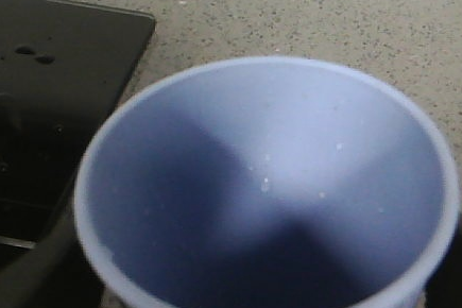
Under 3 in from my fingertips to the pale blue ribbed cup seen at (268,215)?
Yes.
